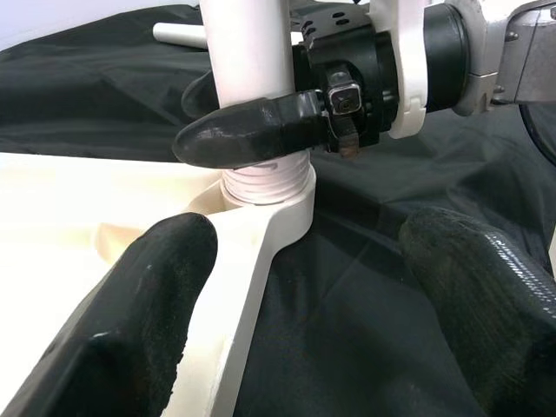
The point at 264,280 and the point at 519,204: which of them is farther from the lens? Between the point at 519,204 and the point at 264,280, the one that lies farther from the camera is the point at 519,204.
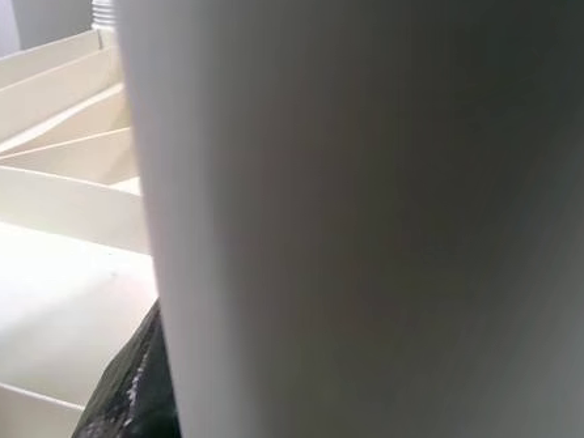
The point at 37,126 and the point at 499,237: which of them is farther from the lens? Between the point at 499,237 and the point at 37,126, the one that lies farther from the camera is the point at 37,126.
